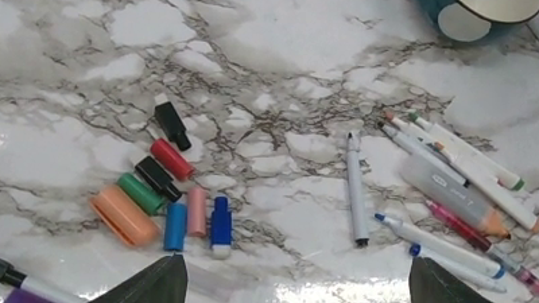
Work out how far left or right the green cap at (x=135, y=189) is from the claw. Tell me briefly.
=> Something like 11.0 centimeters to the left.
Tool tip moves 6.1 centimeters along its heading. Still short of the green cap at (x=135, y=189) afterwards? Yes or no?
=> yes
Euclidean distance, fingertips → the pen at (x=465, y=229)? Tell me briefly.
=> It measures 28.4 centimeters.
